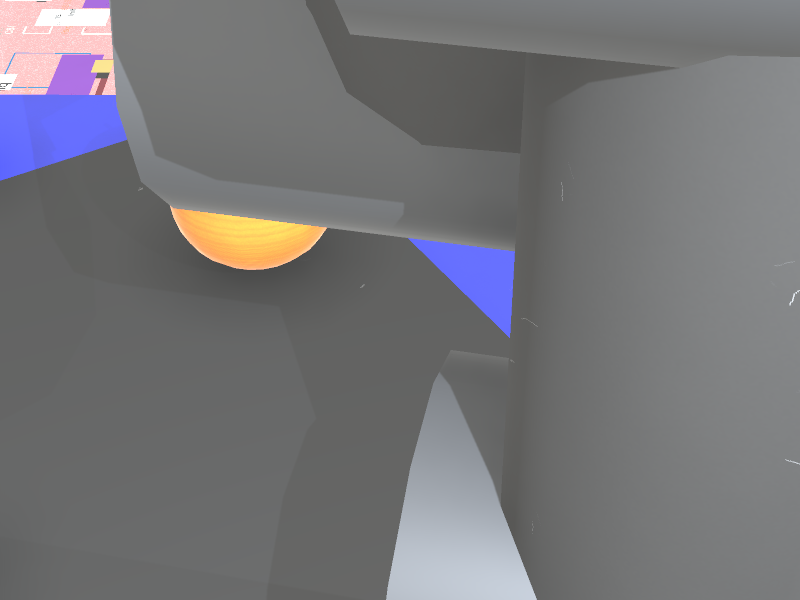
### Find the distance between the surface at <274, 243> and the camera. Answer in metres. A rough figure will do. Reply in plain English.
The camera is separated from the surface at <274, 243> by 0.60 metres.

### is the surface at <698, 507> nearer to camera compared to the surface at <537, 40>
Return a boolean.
false

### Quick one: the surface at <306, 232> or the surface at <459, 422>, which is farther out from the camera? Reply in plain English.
Comparing the surface at <459, 422> with the surface at <306, 232>, the object at greater depth is the surface at <306, 232>.

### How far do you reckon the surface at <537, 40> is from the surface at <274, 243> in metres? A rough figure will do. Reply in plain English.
The 3D distance between the surface at <537, 40> and the surface at <274, 243> comes to 0.46 metres.

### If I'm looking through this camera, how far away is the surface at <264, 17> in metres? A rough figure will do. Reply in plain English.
The camera sees the surface at <264, 17> at a depth of 0.26 metres.

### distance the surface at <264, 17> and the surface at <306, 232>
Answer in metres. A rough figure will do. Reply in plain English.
A string stretched from the surface at <264, 17> to the surface at <306, 232> would measure 0.35 metres.

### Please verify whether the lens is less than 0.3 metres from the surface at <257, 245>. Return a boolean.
false

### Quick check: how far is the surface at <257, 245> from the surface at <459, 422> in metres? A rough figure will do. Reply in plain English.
The distance of the surface at <257, 245> from the surface at <459, 422> is about 0.34 metres.

